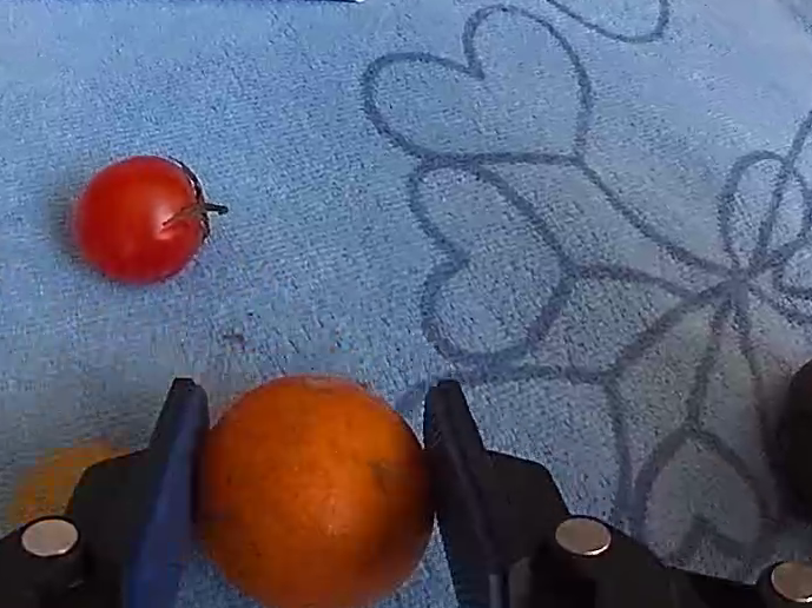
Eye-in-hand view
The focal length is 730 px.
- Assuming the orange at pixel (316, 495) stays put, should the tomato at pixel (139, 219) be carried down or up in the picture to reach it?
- down
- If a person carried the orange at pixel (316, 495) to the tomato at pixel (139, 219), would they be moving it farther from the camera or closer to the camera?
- farther
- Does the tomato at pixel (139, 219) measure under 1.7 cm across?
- no
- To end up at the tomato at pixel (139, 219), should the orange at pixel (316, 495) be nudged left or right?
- left
